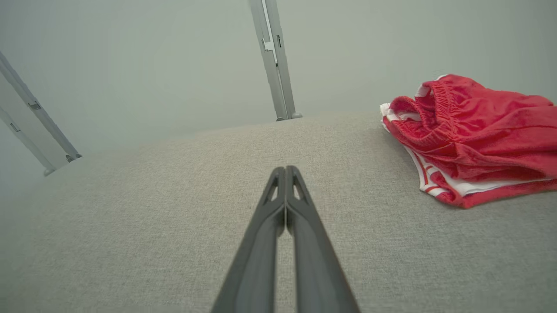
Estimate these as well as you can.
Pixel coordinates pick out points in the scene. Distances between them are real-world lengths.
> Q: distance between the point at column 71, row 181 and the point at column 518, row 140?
70.3 cm
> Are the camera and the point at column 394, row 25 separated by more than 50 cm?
yes
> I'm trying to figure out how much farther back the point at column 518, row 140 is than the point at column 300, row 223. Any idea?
12.0 cm
